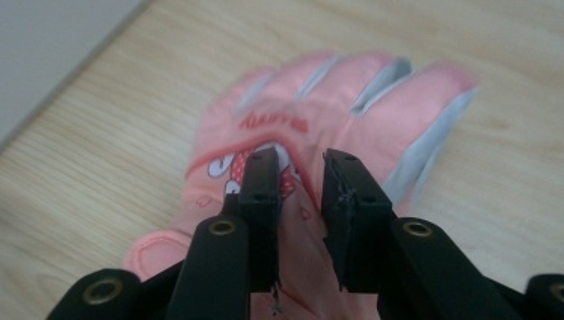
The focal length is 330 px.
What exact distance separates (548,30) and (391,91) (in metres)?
0.254

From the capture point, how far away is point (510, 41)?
0.876ft

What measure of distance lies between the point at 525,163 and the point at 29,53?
322 millimetres

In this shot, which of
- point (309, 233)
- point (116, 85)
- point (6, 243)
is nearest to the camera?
point (309, 233)

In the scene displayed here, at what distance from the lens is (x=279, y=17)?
0.266 metres

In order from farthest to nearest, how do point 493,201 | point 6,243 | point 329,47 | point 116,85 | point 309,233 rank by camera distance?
point 329,47, point 116,85, point 493,201, point 6,243, point 309,233

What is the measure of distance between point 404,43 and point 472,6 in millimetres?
78

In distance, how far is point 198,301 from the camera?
0.165 ft

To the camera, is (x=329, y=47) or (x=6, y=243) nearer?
(x=6, y=243)

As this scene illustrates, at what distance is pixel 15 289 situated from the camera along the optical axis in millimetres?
169

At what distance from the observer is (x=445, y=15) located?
276mm

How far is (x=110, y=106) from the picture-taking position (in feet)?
0.727

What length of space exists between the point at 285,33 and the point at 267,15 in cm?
2.5

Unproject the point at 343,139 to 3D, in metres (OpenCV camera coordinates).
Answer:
(0.019, -0.007, 0.106)

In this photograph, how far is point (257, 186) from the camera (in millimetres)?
80

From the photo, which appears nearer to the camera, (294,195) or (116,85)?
(294,195)

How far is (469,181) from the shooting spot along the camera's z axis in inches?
8.32

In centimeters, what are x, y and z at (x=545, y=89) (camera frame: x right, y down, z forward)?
(19.2, -5.1, 24.7)

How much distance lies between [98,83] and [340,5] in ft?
0.657

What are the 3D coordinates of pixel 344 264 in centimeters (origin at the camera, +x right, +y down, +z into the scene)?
(1.5, 2.5, 7.8)

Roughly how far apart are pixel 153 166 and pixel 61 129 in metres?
0.071

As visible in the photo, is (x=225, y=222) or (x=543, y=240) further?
(x=543, y=240)

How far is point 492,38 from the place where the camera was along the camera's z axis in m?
0.268
